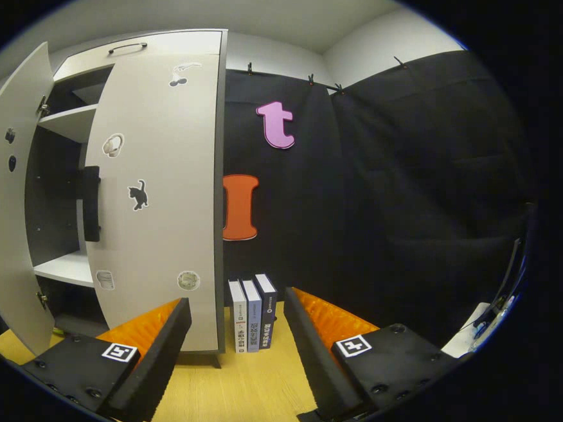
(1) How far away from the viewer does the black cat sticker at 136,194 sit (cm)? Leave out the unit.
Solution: 29.8
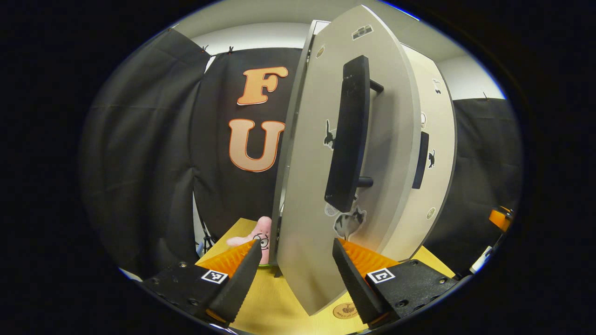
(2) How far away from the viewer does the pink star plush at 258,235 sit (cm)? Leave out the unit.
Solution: 46.9
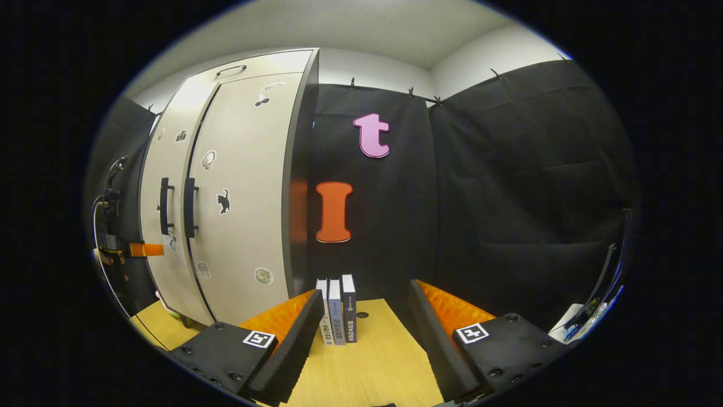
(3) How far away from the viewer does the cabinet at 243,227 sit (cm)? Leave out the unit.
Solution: 34.1
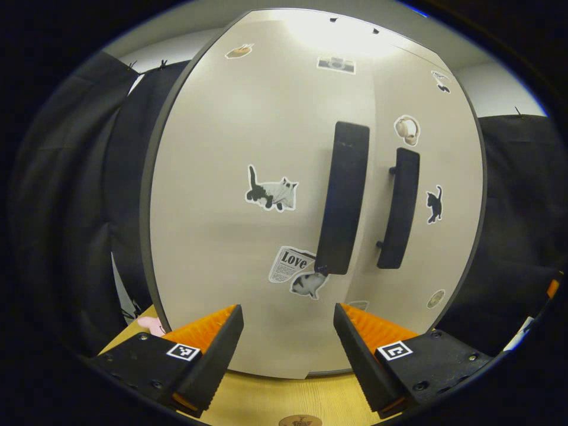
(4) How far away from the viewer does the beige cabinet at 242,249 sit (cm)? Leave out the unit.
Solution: 18.6
